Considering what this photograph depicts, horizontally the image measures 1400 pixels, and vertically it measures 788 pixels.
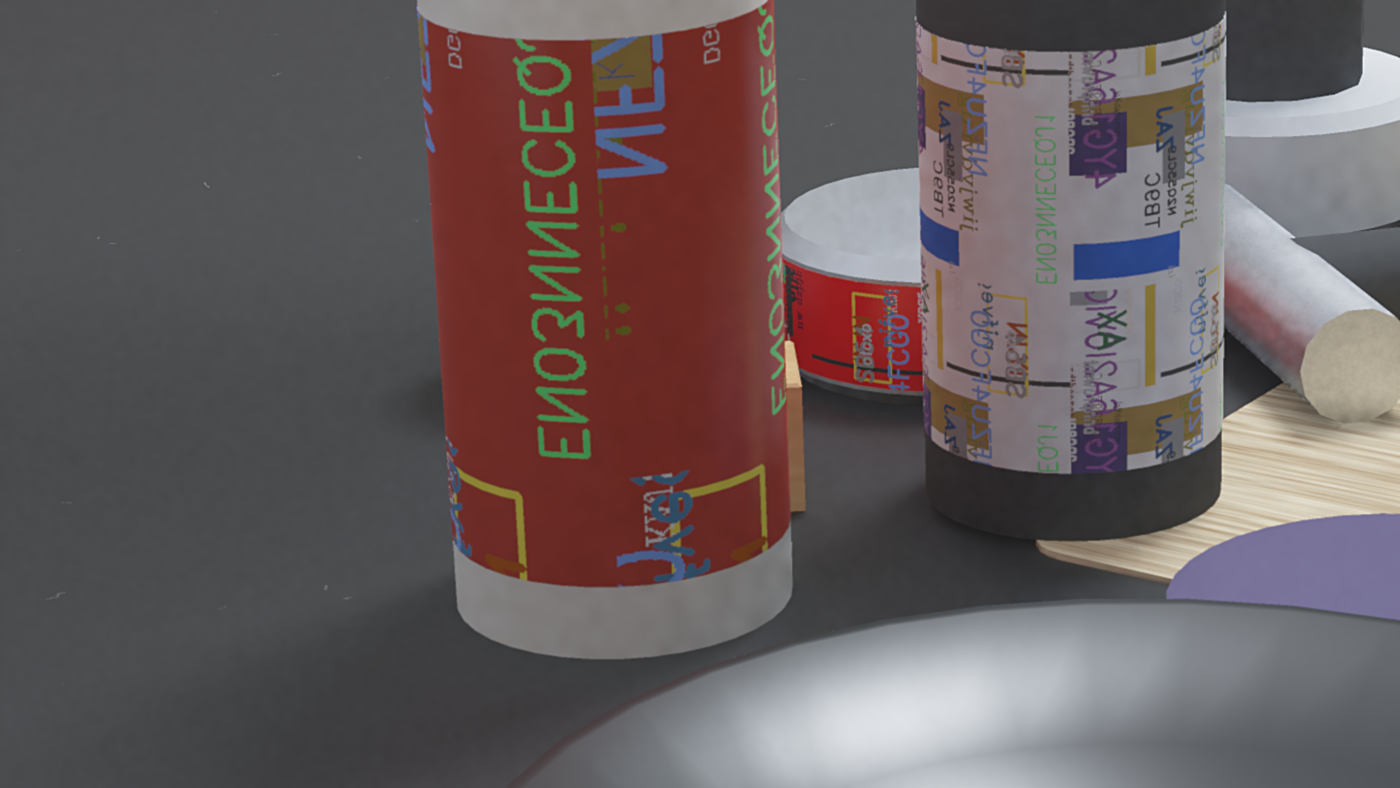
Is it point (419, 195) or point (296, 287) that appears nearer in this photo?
point (296, 287)

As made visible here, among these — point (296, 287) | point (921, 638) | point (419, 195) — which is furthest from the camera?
point (419, 195)

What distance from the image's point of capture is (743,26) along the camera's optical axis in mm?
684

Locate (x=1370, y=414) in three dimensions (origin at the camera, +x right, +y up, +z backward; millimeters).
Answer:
(149, -5, -815)

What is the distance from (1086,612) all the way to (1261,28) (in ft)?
1.038

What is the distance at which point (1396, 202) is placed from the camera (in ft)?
3.105

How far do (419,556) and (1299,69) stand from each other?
30.1 centimetres

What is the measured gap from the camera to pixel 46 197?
1034 mm

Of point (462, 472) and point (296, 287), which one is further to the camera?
point (296, 287)

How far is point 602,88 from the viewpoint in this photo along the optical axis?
67.3 cm

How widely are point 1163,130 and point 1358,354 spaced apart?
4.14 inches

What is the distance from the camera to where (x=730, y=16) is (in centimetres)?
68.0

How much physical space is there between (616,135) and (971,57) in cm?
9.0

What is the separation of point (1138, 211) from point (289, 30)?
535 millimetres

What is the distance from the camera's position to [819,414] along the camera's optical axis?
0.838 m

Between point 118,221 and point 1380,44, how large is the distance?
0.397 m

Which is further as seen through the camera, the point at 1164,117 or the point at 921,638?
the point at 1164,117

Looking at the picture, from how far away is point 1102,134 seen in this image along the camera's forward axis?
0.726 metres

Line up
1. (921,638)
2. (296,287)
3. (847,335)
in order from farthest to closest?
(296,287) > (847,335) > (921,638)

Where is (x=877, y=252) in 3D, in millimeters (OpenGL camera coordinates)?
(40, 32, -836)

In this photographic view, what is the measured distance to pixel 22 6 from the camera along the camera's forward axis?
1.260 meters

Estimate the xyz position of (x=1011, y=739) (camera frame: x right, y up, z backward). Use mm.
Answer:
(55, -60, -643)

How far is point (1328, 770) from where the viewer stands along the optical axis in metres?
0.630
